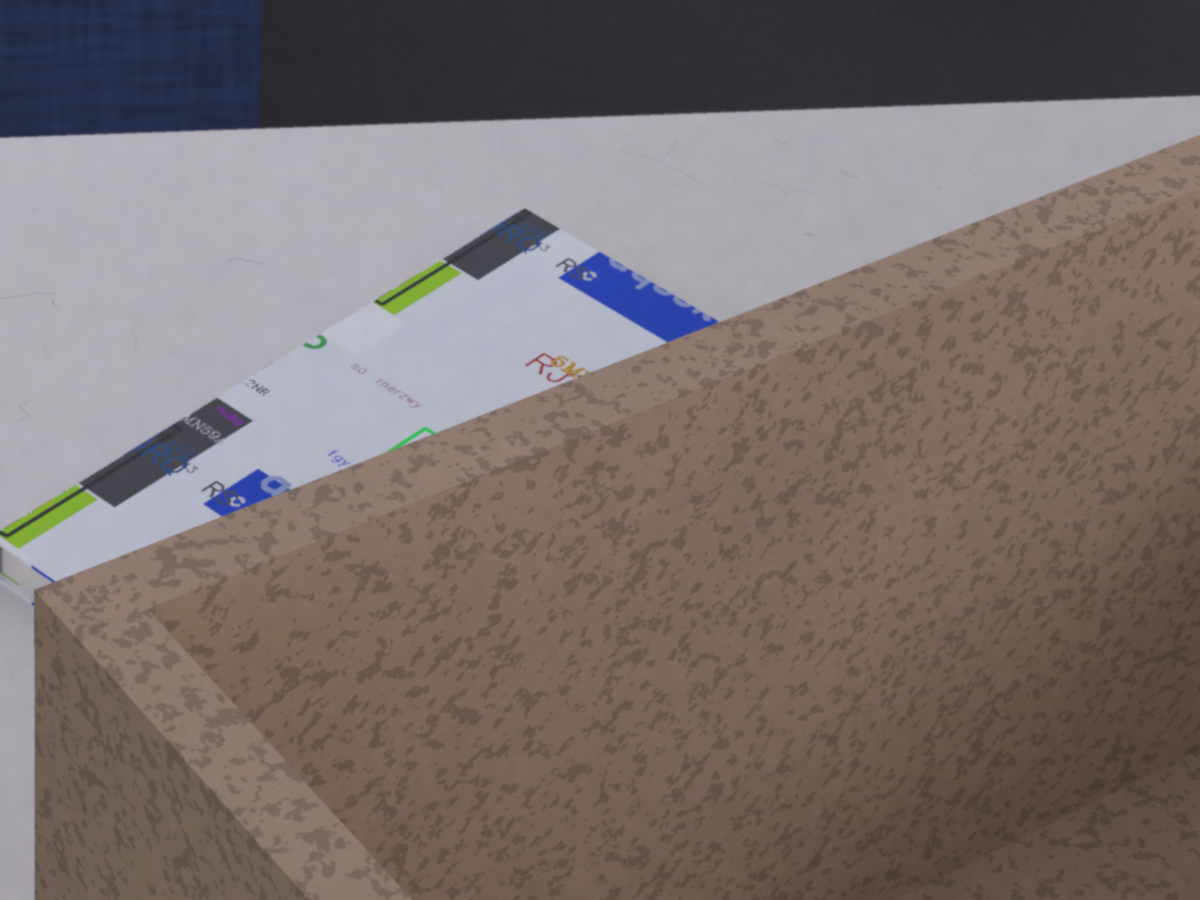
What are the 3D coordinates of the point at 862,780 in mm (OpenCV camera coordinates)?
(52, 66, 819)

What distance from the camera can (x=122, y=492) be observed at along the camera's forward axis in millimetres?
920

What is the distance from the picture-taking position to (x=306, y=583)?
677 mm

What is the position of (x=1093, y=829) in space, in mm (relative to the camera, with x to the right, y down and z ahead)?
(105, 81, 876)

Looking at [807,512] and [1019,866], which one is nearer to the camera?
[807,512]

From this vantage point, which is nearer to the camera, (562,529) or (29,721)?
(562,529)

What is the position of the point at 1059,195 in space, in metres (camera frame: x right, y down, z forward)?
(0.086, -0.048, 0.766)

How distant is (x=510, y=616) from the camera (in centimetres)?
71.6

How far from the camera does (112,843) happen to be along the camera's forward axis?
665mm

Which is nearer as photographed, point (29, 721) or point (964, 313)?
point (964, 313)

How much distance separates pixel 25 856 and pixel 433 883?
132 millimetres

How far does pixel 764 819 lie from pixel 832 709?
0.027 m

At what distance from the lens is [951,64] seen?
2387mm

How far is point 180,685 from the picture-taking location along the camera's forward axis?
0.643 metres

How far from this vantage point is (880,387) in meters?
0.745

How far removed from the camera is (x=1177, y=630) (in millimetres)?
862

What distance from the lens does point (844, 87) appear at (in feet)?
7.740

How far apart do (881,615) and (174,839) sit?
0.191 meters

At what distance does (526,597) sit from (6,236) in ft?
1.083

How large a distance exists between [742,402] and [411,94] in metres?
1.611

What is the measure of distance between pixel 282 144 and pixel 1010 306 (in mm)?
335
